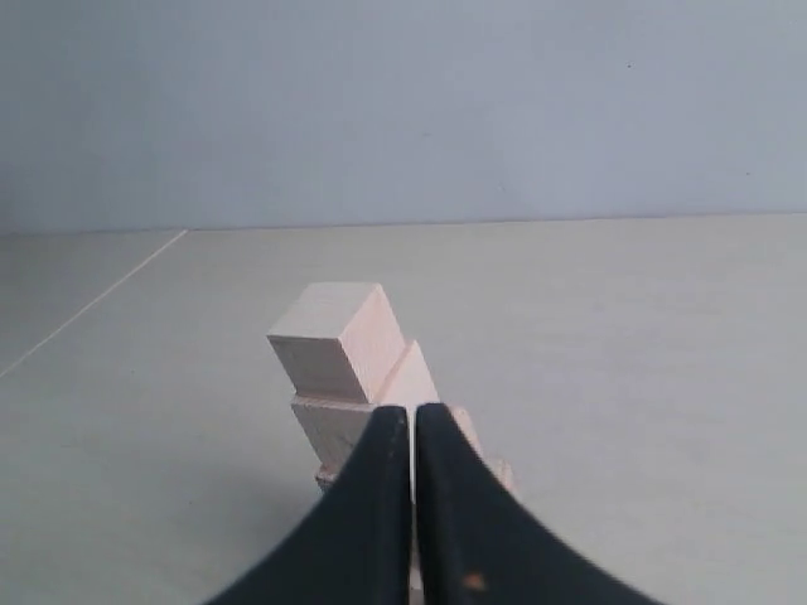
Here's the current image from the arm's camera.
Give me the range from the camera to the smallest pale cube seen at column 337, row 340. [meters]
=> I'd say 0.248 m.
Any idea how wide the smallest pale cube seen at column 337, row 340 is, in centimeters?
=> Probably around 5.3 cm.
